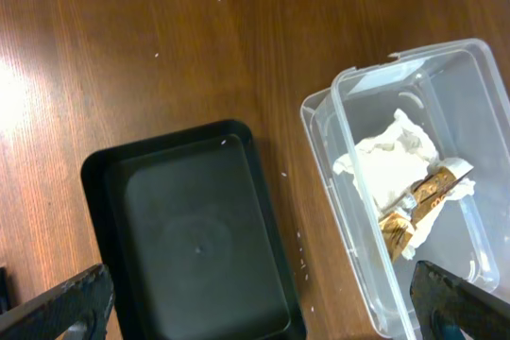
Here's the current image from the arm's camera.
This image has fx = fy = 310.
Prompt: Checking alignment with the black tray @ (192, 246): does the arm go left or right?
Response: left

Prompt: How far forward of the tool tip is the black tray @ (192, 246), along the tool axis?
Response: approximately 21.6cm

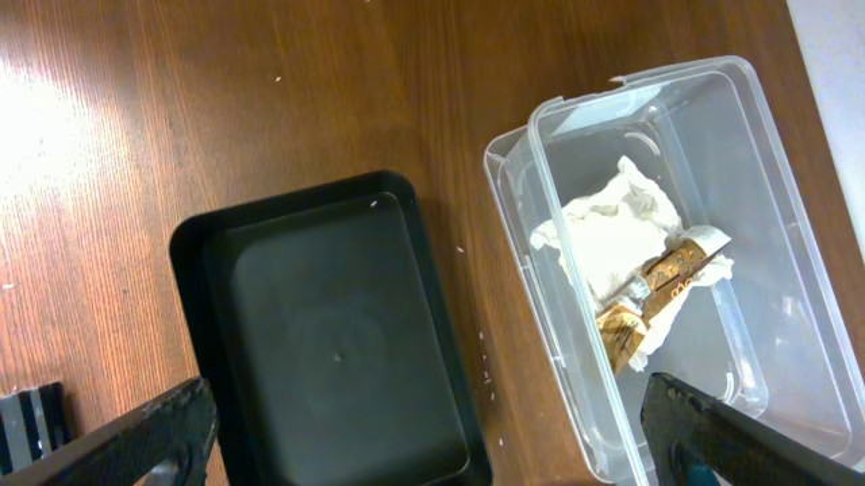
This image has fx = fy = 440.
Prompt: Checking alignment with the black tray @ (322, 332): does the arm go left or right?
Response: left

Prompt: How far forward of the tool tip is the black tray @ (322, 332), along the tool axis?
Response: approximately 22.4cm

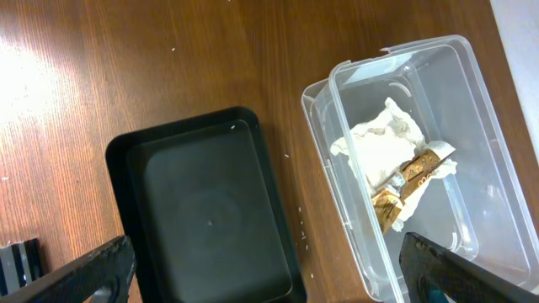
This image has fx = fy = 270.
Prompt: Checking alignment with the black tray @ (200, 207): does the arm go left or right?
Response: left

Prompt: How far forward of the tool tip is the black tray @ (200, 207), along the tool axis?
Response: approximately 22.4cm

